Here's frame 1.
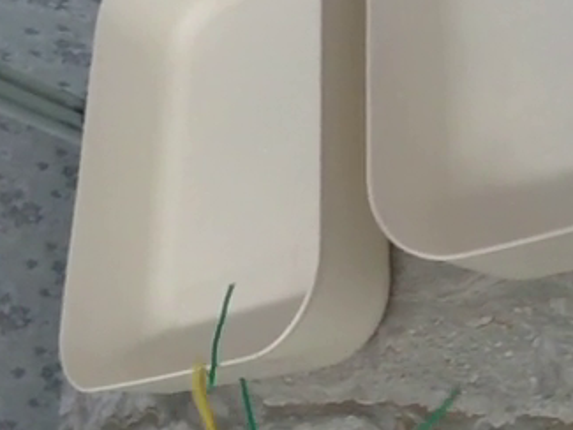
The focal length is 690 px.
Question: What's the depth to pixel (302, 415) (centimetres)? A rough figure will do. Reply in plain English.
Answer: The camera is 42 cm from pixel (302, 415).

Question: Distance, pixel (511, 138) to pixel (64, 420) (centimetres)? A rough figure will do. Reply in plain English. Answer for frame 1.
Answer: The distance is about 47 cm.

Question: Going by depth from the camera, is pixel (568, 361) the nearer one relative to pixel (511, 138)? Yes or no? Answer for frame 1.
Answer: yes

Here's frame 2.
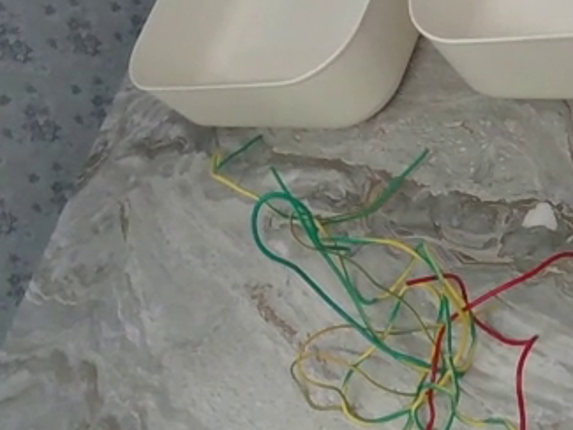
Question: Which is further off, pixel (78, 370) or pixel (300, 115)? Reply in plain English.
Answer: Pixel (78, 370), it's more distant.

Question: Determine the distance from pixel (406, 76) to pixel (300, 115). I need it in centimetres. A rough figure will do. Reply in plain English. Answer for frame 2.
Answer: Somewhere around 9 cm.

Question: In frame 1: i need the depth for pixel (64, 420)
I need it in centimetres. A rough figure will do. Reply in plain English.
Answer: The depth is 63 cm.

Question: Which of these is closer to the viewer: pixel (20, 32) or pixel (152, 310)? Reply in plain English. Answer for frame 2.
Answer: Looks like pixel (152, 310).

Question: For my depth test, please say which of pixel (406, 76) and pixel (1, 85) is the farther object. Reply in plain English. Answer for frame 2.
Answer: I'd go with pixel (1, 85).

